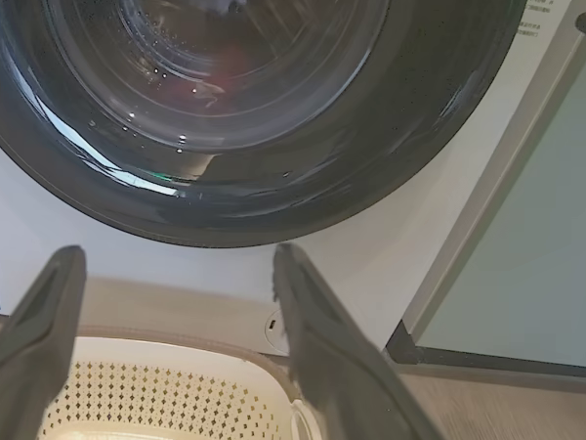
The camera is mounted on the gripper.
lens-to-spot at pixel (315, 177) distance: 47.3 centimeters
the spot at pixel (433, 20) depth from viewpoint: 40.3 centimeters
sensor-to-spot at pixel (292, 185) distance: 47.7 centimeters
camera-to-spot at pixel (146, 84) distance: 45.9 centimeters
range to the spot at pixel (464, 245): 60.5 centimeters
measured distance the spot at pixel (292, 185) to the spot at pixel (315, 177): 2.4 centimeters
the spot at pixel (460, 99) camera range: 43.1 centimeters
